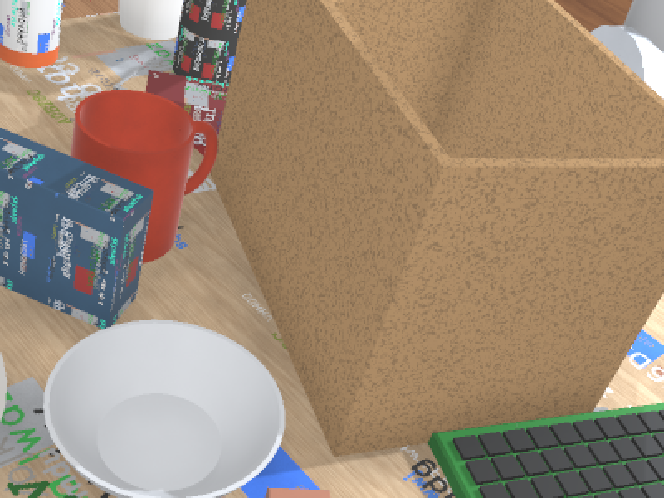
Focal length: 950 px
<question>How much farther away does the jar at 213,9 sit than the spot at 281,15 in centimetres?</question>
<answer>Taking the spot at 281,15 as the reference, the jar at 213,9 is farther away by 20.6 cm.</answer>
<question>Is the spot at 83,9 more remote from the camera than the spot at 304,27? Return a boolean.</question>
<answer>true</answer>
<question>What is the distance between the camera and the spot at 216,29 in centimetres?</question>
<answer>Seen from the camera, the spot at 216,29 lies at a depth of 86.0 cm.</answer>
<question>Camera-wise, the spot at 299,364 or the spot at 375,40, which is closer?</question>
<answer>Comparing the spot at 299,364 with the spot at 375,40, the nearer to the camera is the spot at 299,364.</answer>
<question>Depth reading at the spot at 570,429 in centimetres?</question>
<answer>The distance from the camera to the spot at 570,429 comes out to 63.8 cm.</answer>
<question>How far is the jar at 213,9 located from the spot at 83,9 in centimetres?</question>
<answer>The spot at 83,9 lies at a distance from the jar at 213,9 of about 210.0 cm.</answer>
